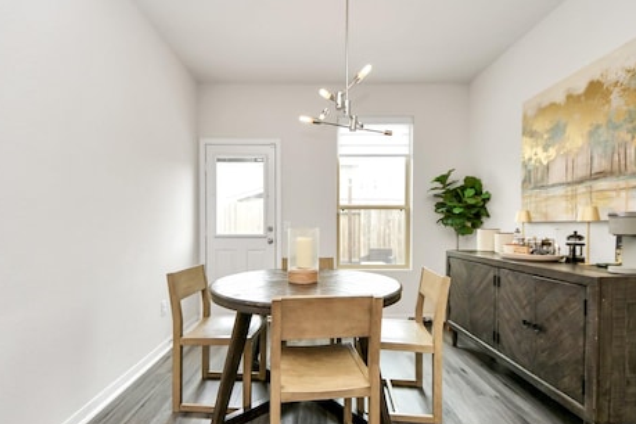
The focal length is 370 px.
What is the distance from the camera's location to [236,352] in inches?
77.3

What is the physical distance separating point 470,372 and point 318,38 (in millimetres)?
3019

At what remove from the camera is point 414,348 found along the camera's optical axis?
6.68ft

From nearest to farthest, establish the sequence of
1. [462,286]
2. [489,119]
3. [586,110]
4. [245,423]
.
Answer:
[245,423] → [586,110] → [462,286] → [489,119]

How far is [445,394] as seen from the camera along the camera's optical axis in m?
2.43

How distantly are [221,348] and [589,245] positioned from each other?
301cm

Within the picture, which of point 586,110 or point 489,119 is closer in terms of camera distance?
point 586,110

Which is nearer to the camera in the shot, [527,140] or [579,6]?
[579,6]

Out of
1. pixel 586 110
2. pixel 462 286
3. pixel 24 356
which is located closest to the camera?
pixel 24 356

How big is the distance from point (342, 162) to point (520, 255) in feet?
7.73

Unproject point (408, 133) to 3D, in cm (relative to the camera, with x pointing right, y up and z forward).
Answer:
(106, 92, 447)

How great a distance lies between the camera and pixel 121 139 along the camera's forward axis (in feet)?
8.52

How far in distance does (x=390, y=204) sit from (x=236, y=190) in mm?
1824

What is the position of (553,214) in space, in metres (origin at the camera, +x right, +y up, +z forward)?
(1.79, -0.02, 2.86)

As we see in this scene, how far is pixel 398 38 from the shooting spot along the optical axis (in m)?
3.36

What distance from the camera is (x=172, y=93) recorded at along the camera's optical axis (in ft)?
11.7

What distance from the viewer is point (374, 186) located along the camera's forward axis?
447 centimetres

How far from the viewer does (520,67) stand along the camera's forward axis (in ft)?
11.1

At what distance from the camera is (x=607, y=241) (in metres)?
2.37

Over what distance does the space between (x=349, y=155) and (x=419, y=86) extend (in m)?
1.14

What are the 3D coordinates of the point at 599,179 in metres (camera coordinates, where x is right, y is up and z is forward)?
(1.78, 0.20, 2.40)

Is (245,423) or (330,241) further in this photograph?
(330,241)

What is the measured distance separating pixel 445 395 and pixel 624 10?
2.59 m
